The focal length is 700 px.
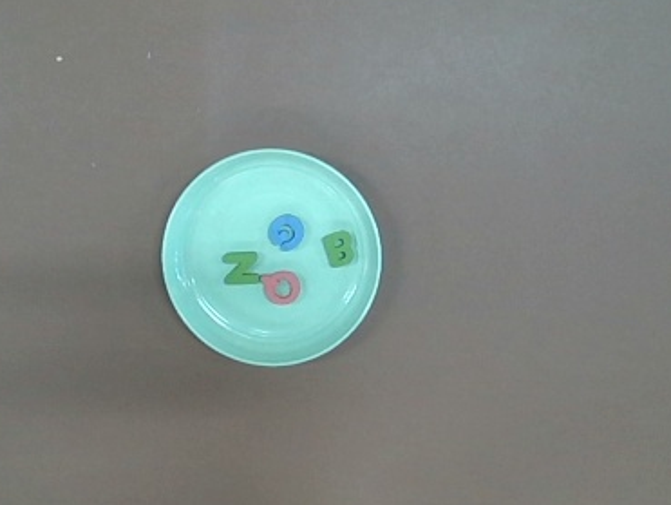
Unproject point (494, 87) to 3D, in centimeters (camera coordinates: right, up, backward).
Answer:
(14.0, 14.5, -63.8)

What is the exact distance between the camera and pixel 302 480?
68.8 cm

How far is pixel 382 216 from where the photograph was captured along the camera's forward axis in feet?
2.142

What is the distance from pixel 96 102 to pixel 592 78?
1.453 feet

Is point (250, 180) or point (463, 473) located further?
point (463, 473)

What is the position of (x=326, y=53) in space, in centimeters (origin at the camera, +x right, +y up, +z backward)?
(-0.9, 17.5, -63.1)

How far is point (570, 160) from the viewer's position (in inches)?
25.54

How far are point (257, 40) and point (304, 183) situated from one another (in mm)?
132

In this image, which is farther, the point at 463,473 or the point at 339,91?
the point at 463,473

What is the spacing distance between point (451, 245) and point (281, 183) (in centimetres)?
16.7

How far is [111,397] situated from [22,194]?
0.212m

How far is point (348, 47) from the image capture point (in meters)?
0.631

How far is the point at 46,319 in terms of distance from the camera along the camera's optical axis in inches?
26.00

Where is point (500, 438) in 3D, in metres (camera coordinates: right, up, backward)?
(0.161, -0.183, -0.686)

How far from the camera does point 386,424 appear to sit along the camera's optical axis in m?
0.682

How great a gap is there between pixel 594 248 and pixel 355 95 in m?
0.261

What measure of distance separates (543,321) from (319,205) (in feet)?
0.783

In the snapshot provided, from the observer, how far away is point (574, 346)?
0.674 metres

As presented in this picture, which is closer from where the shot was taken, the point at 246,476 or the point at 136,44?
the point at 136,44

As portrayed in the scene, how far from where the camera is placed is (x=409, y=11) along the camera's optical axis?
2.060ft

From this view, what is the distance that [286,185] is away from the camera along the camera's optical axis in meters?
0.641
